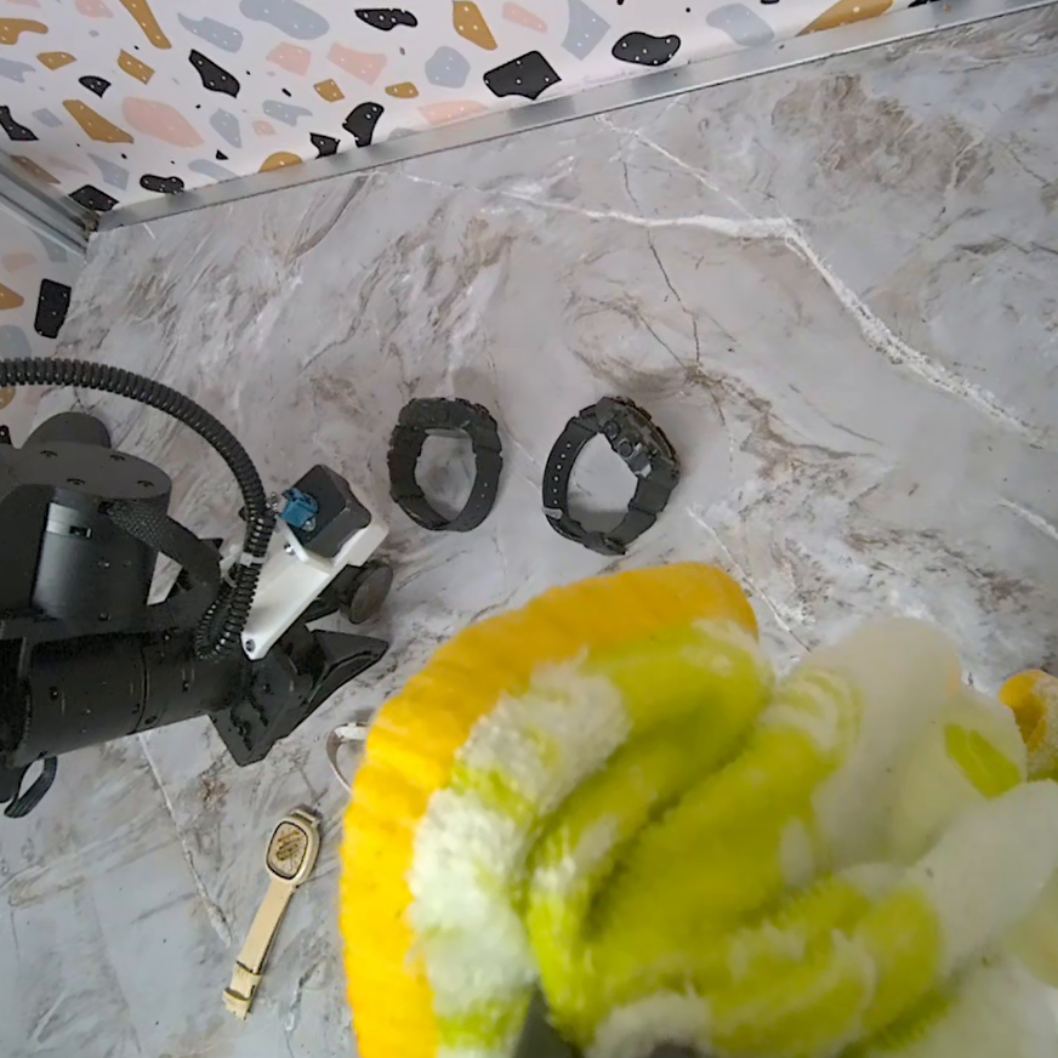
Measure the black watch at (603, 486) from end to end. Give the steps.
Physical span ≈ 8.6 cm
Edge pixels: (575, 540), (644, 412)
Span in the image = √((644 - 575)² + (540 - 412)²) = 145 px
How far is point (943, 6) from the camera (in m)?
0.51
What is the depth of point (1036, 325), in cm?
41.3
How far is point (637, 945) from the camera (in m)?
0.08
